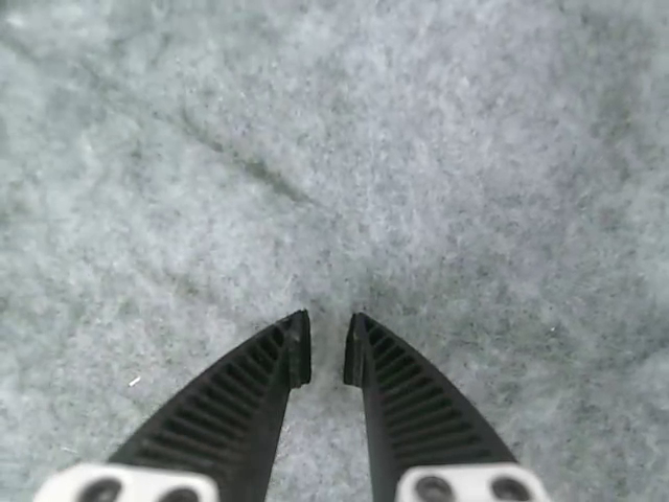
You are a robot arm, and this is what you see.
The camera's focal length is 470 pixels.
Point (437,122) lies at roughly 12.8cm from the camera.
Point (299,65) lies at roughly 12.4cm from the camera.
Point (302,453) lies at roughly 13.7cm from the camera.
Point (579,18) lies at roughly 12.5cm from the camera.
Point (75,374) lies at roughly 13.1cm from the camera.
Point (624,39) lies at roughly 12.6cm from the camera.
